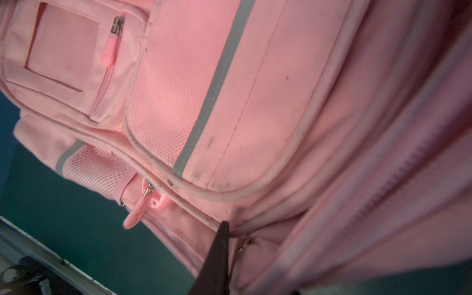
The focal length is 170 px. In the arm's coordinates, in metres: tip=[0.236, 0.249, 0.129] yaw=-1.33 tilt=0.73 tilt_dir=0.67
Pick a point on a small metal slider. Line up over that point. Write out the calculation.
Small metal slider: at (246, 243)
Going straight down, the gripper lands at: (240, 233)
Offset right in the picture: about 0.007 m
Offset up in the picture: about -0.003 m
Picture right, in the arm's axes = (cos(yaw), sin(yaw)) = (cos(-1.33), sin(-1.33)) = (0.238, -0.971)
Picture up, in the arm's axes = (-sin(yaw), cos(yaw)) = (0.971, 0.238)
Move = offset right * picture right + offset up * picture up = 0.007 * (0.238, -0.971) + (-0.003) * (0.971, 0.238) = (-0.001, -0.008) m
Target = tip + move = (0.236, 0.249) + (-0.001, -0.008) = (0.235, 0.241) m
Length of the move = sqrt((-0.001)^2 + (-0.008)^2) = 0.008 m
Already lined up (within 0.02 m)? 0.008 < 0.02, so yes
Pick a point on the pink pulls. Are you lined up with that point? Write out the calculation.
Pink pulls: at (137, 214)
Going straight down, the gripper lands at: (240, 233)
Offset right in the picture: about -0.096 m
Offset up in the picture: about 0.001 m
Picture right, in the arm's axes = (cos(yaw), sin(yaw)) = (cos(-1.33), sin(-1.33)) = (0.238, -0.971)
Picture up, in the arm's axes = (-sin(yaw), cos(yaw)) = (0.971, 0.238)
Move = offset right * picture right + offset up * picture up = -0.096 * (0.238, -0.971) + 0.001 * (0.971, 0.238) = (-0.022, 0.093) m
Target = tip + move = (0.236, 0.249) + (-0.022, 0.093) = (0.214, 0.342) m
Length of the move = sqrt((-0.022)^2 + 0.093^2) = 0.096 m
Lined up (within 0.02 m)? 0.096 >= 0.02, so no
